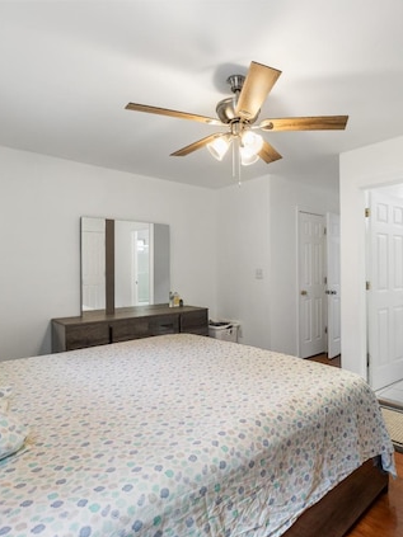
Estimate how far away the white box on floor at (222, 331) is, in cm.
406.2
